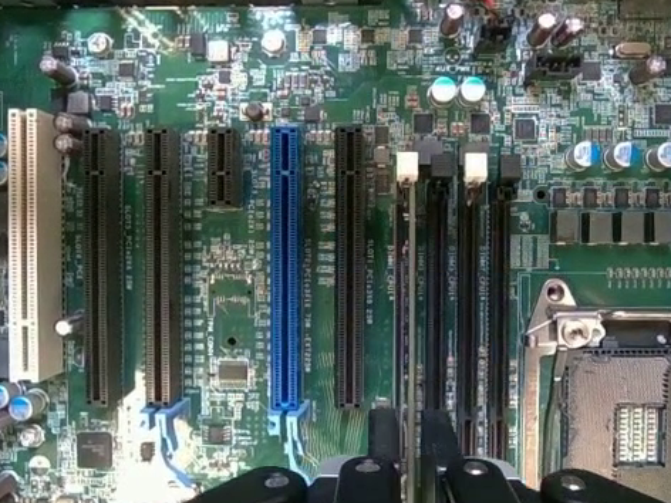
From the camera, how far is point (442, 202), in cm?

17.8cm.

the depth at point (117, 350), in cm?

19.0cm.

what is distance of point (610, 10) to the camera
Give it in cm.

17.9cm.

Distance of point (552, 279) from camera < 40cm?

Yes.

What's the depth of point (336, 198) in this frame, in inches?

7.1in.

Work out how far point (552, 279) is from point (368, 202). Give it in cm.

6.6cm.

